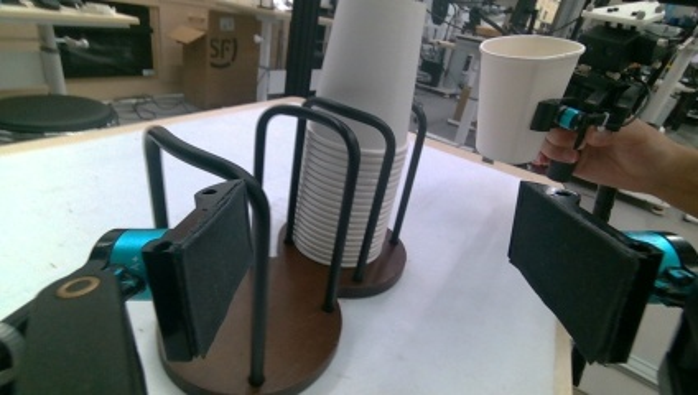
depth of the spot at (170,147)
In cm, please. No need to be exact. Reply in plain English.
Roughly 13 cm.
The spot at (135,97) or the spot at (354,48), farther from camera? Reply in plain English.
The spot at (135,97).
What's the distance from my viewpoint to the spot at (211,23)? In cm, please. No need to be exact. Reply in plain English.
Approximately 245 cm.
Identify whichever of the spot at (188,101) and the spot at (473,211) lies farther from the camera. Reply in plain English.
The spot at (188,101) is deeper.
